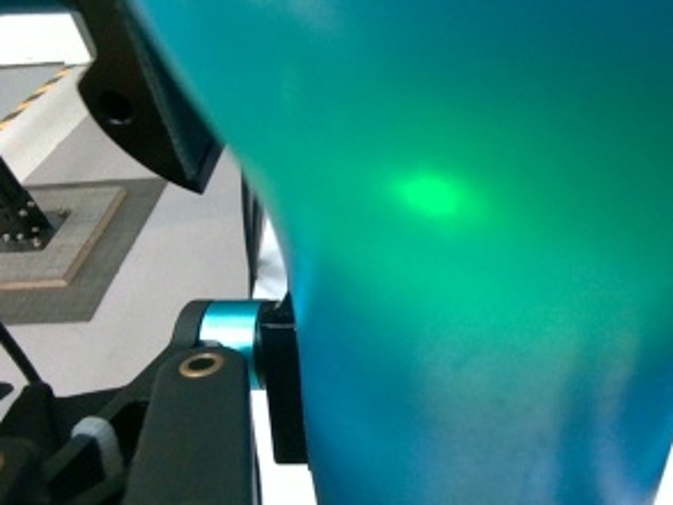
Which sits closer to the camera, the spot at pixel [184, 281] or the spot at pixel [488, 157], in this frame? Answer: spot at pixel [488, 157]
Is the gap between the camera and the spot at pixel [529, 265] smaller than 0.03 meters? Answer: No
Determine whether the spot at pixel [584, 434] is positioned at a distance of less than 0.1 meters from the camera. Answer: Yes
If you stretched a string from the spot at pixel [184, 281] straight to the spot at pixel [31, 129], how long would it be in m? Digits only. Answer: 1.25
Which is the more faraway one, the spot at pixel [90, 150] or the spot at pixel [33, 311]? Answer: spot at pixel [90, 150]
